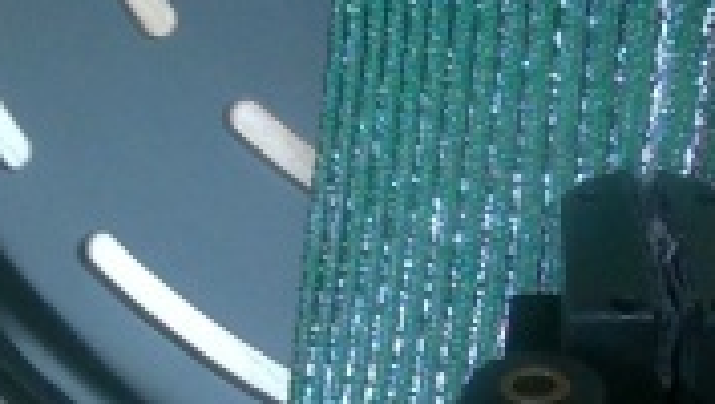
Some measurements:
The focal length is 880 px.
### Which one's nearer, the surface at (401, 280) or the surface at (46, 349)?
The surface at (401, 280).

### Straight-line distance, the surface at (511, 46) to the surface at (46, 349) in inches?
Approx. 4.7 inches.

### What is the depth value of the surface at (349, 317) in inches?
Approx. 6.6 inches.

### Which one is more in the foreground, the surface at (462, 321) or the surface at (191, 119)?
The surface at (462, 321).

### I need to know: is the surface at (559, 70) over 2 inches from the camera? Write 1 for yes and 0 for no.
1

